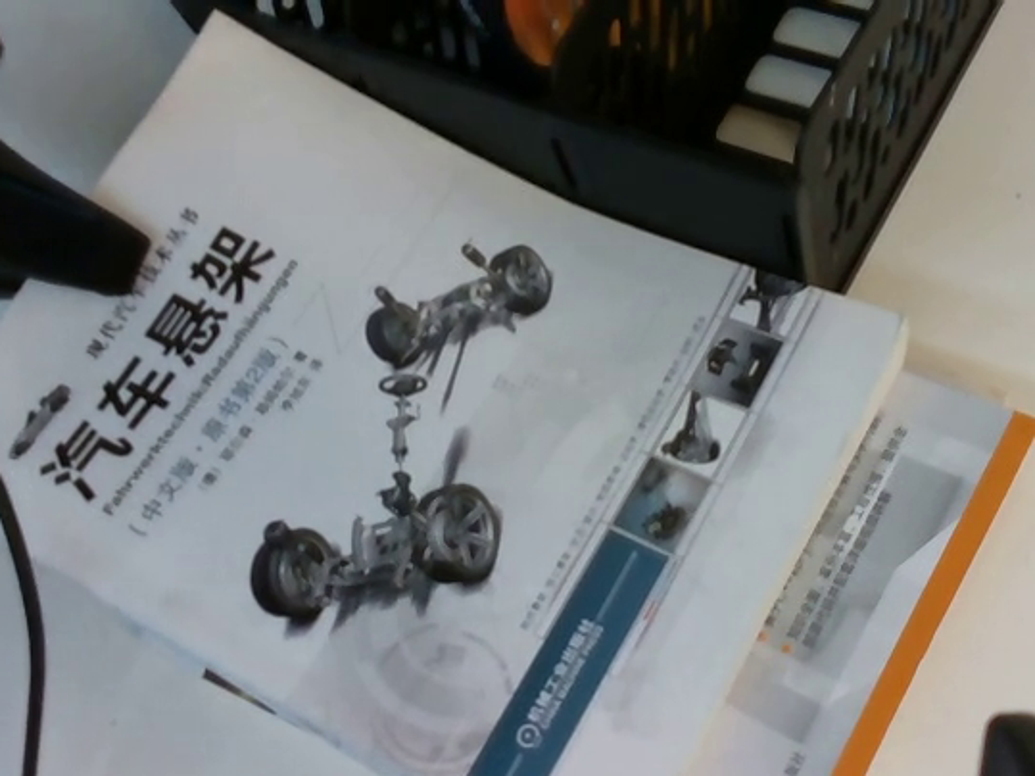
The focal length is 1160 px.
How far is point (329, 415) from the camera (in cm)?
36.7
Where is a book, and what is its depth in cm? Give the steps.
Position in the image: (465, 465)
Endpoints: (132, 294), (790, 636)
Apparent size = √((790 − 132)² + (636 − 294)²) = 742 px
Actual size ≈ 24.1 cm
Distance = focal length × actual size ÷ apparent size = 1160 × 24.1 ÷ 742 = 37.7 cm
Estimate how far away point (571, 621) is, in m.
0.331
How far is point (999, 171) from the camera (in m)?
0.421
